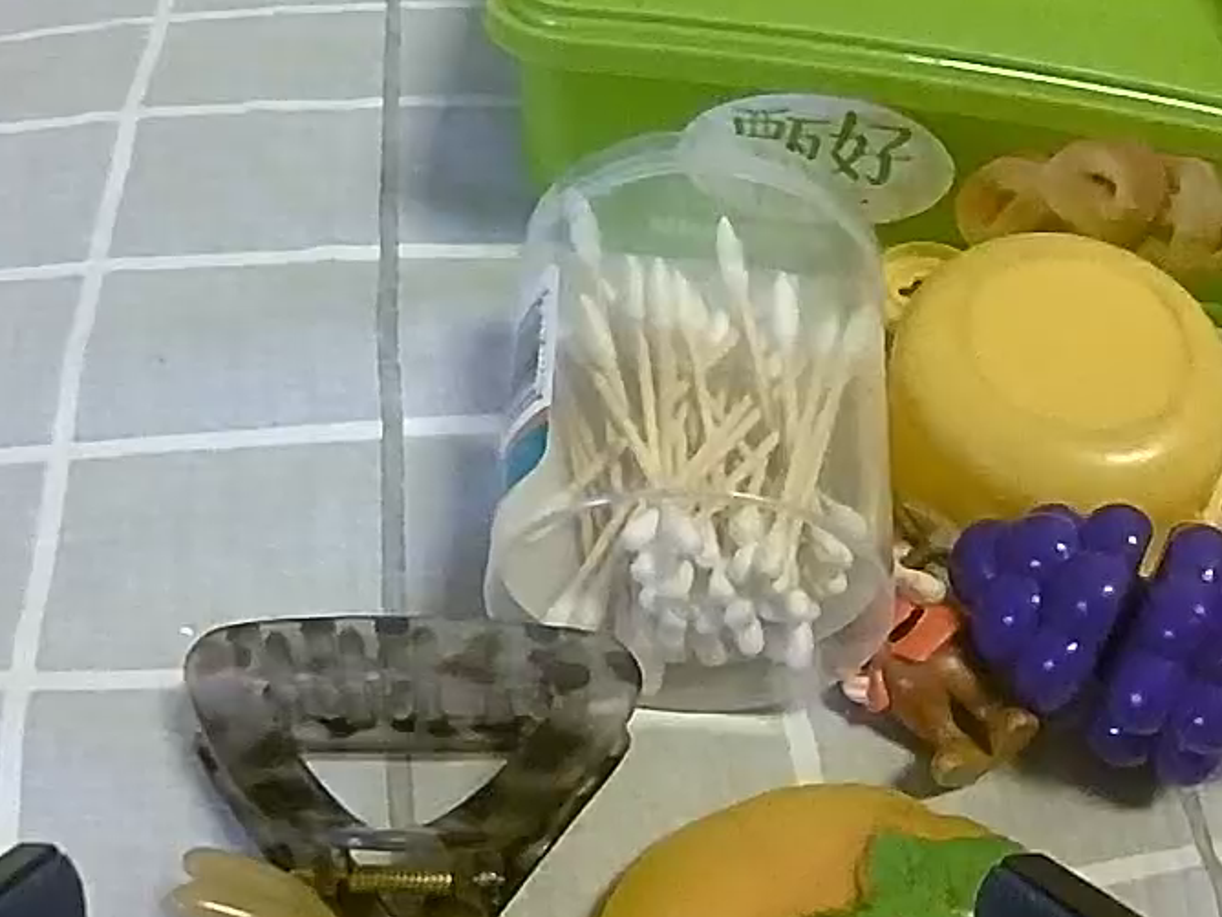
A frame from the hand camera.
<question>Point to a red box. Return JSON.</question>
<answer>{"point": null}</answer>
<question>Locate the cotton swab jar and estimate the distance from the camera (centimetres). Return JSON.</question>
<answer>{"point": [688, 467], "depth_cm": 23.1}</answer>
